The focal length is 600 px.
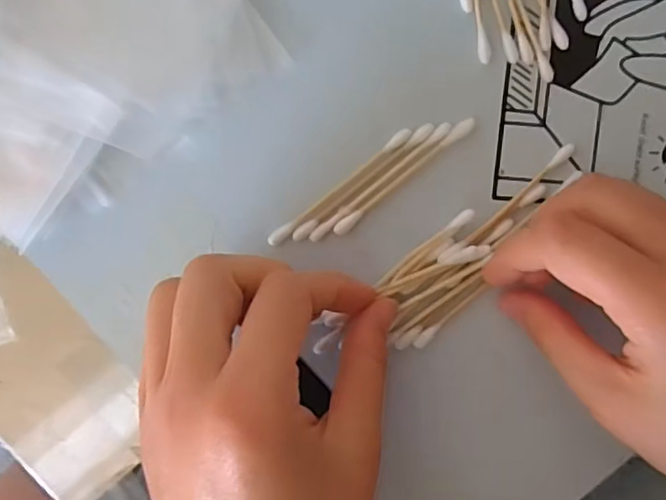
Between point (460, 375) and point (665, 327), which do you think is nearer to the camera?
point (665, 327)

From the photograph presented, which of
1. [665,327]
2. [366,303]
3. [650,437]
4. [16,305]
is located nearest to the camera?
[665,327]

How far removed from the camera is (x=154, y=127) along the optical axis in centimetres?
23.7

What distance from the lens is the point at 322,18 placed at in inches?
9.10

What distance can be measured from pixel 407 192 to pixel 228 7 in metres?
0.10

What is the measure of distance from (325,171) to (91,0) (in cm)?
11.1

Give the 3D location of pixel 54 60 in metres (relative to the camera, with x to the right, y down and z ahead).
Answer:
(-0.106, -0.073, 0.241)

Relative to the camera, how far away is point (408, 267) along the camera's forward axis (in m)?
0.24

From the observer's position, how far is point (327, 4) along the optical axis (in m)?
0.23

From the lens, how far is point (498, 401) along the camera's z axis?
259 mm

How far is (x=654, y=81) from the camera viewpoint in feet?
0.75

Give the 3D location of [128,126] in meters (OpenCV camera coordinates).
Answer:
(-0.077, -0.047, 0.236)

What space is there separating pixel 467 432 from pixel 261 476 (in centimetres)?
11.8

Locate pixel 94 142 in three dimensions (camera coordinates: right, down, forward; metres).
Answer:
(-0.089, -0.041, 0.238)

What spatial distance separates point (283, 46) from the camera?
0.23 metres

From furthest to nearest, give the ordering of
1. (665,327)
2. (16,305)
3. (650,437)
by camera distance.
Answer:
1. (16,305)
2. (650,437)
3. (665,327)

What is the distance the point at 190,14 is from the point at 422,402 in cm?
18.6

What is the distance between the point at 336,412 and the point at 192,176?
0.11m

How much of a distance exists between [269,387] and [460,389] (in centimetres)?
11.2

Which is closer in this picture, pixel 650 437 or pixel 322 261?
pixel 650 437

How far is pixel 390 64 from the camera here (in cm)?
23.4

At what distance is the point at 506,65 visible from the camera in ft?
0.75

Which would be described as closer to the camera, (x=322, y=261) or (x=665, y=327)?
(x=665, y=327)
